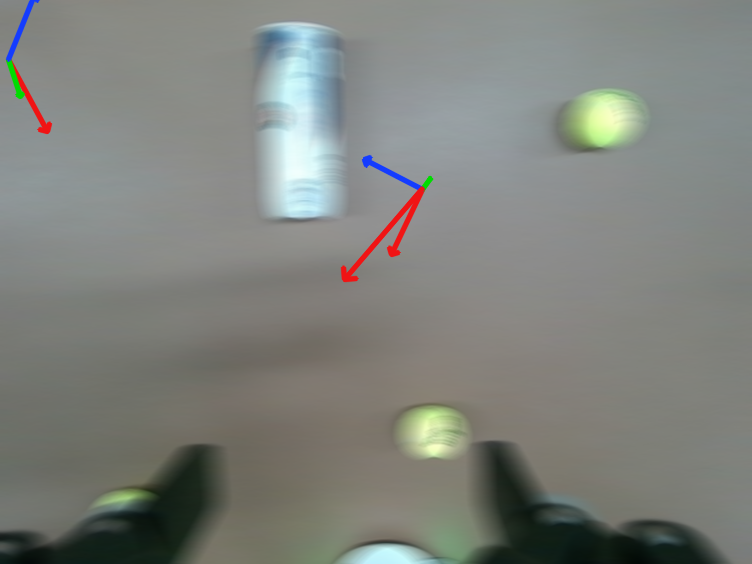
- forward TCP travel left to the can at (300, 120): 36.9 cm
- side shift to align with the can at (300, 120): left: 7.4 cm
